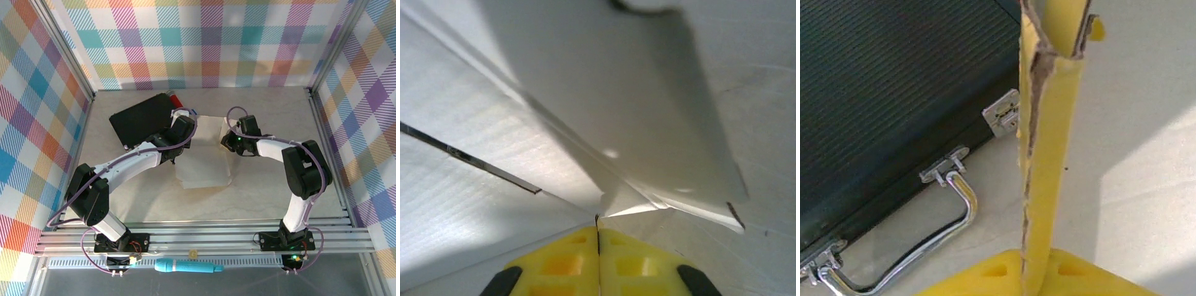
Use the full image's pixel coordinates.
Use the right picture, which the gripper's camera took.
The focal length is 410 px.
jaw tip to the metal handle at (906,258) distance ... 189 millimetres.
